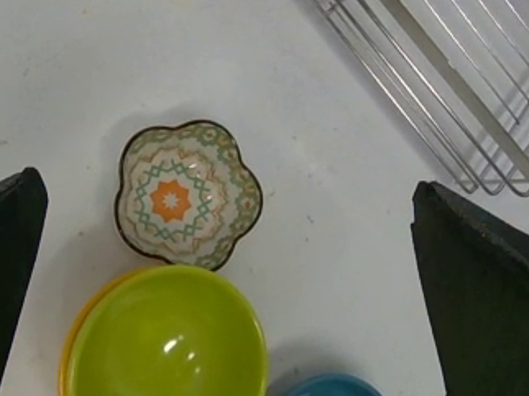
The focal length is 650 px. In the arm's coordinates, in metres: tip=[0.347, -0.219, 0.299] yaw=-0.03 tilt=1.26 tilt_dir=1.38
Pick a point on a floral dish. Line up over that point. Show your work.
Floral dish: at (189, 194)
Spot straight below the gripper: (38, 280)
Gap right in the image ≈ 0.091 m
Gap up in the image ≈ 0.062 m
Image right, in the arm's axes = (cos(yaw), sin(yaw)) = (cos(-0.03), sin(-0.03)) = (1.000, -0.030)
Image up, in the arm's axes = (-sin(yaw), cos(yaw)) = (0.030, 1.000)
Move = gap right × image right + gap up × image up = 0.091 × (1.000, -0.030) + 0.062 × (0.030, 1.000) = (0.093, 0.059) m
Goal = tip + move = (0.347, -0.219) + (0.093, 0.059) = (0.440, -0.160) m
Distance to move = √(0.093² + 0.059²) = 0.110 m
Lined up already (within 0.02 m)? 0.110 ≥ 0.02, so no
